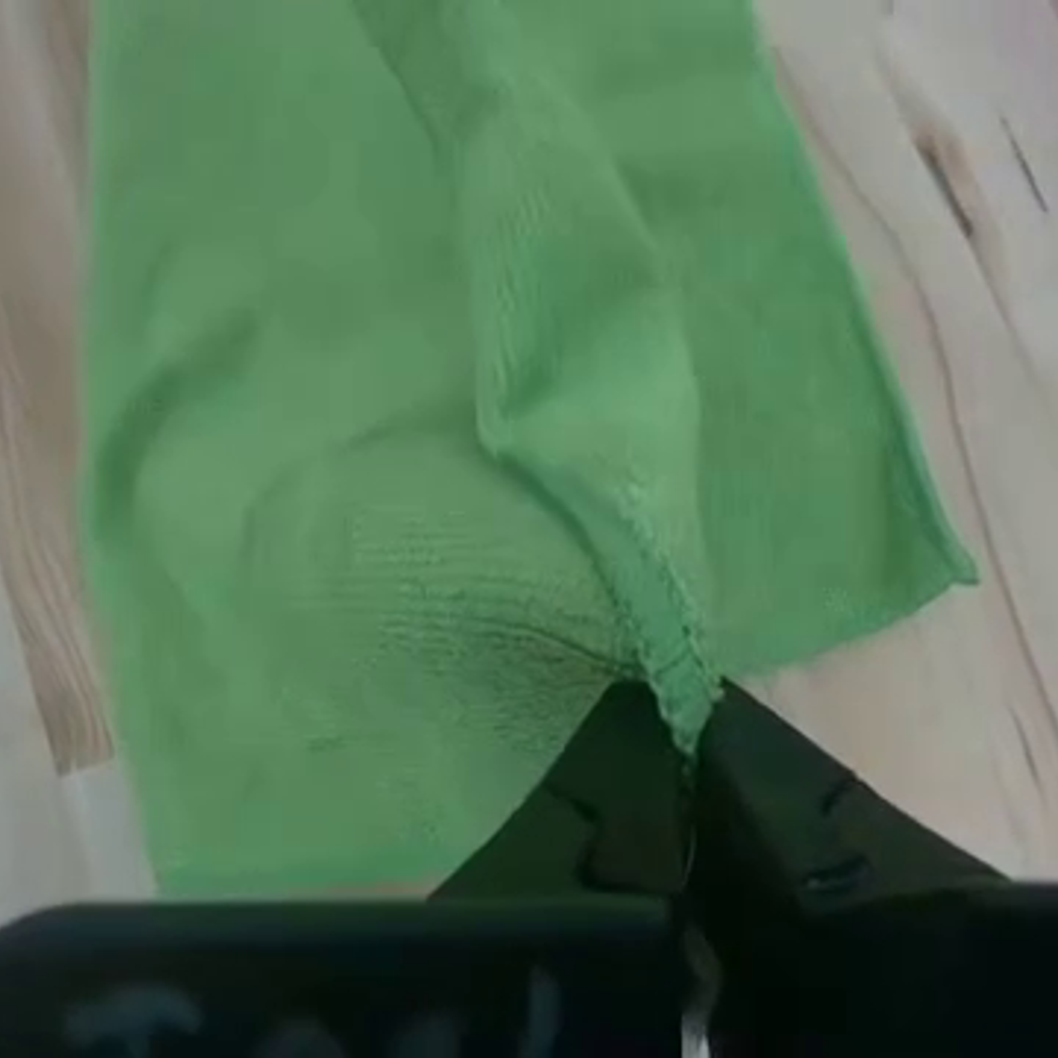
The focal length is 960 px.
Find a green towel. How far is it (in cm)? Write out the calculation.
Pixel: (351, 386)
Endpoints: (89, 448), (915, 448)
Span in pixels = 915 - 89 = 826 px
Real span ≈ 19.8 cm
Distance from the camera = focal length × real span / span in pixels = 960 × 19.8 / 826 = 23.0 cm
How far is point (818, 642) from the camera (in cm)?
22.4
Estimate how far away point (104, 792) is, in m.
0.225
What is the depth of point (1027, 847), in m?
0.221
